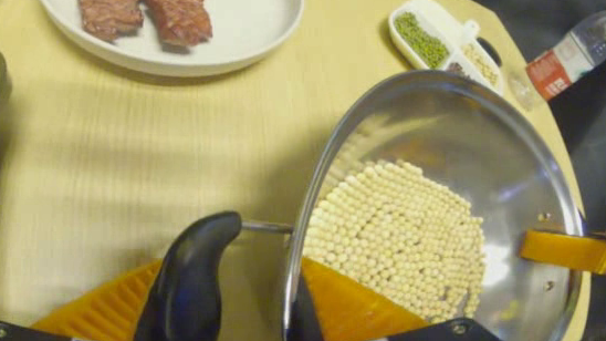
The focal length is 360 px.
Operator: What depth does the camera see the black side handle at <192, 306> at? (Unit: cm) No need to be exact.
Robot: 11
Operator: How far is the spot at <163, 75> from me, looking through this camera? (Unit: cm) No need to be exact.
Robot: 21
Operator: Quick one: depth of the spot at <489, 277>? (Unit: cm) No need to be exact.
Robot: 26
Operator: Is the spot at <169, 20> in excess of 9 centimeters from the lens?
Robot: Yep.
